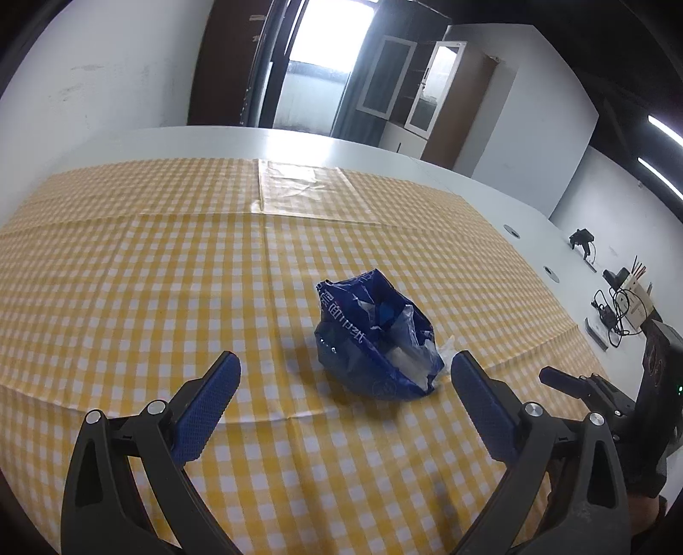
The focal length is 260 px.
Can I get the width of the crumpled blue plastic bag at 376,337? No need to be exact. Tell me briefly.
Maybe 10cm.
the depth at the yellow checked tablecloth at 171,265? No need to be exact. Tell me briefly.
Looks like 25cm.
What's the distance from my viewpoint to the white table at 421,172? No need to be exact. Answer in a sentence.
That's 85cm.
